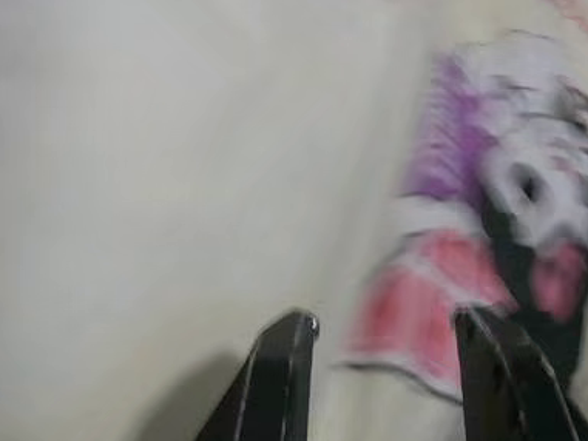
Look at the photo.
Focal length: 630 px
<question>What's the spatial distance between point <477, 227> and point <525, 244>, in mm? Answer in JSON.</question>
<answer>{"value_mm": 35}</answer>
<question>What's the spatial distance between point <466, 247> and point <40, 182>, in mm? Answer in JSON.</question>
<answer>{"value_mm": 161}</answer>
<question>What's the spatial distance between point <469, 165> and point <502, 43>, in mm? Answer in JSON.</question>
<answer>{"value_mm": 103}</answer>
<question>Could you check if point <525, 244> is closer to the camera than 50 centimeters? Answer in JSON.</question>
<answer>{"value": true}</answer>
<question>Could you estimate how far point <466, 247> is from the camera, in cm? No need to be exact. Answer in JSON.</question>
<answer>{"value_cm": 24}</answer>
